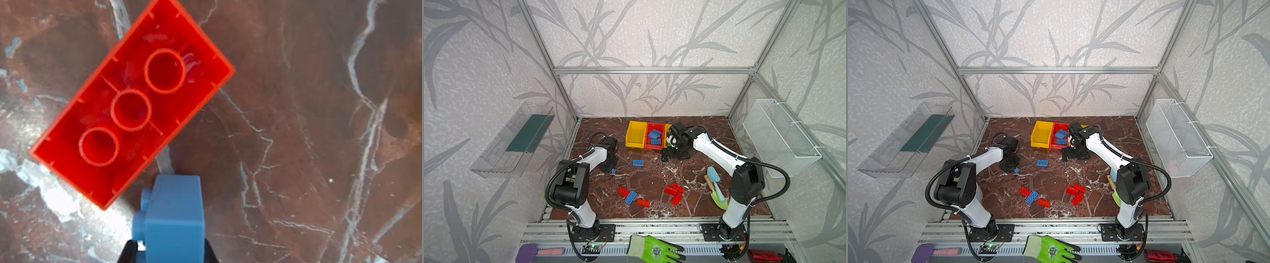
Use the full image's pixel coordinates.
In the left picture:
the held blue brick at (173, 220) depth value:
2.8 inches
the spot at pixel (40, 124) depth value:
3.2 inches
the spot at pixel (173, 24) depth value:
2.8 inches
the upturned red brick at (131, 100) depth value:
3.0 inches
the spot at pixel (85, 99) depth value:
2.6 inches
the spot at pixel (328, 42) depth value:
4.2 inches
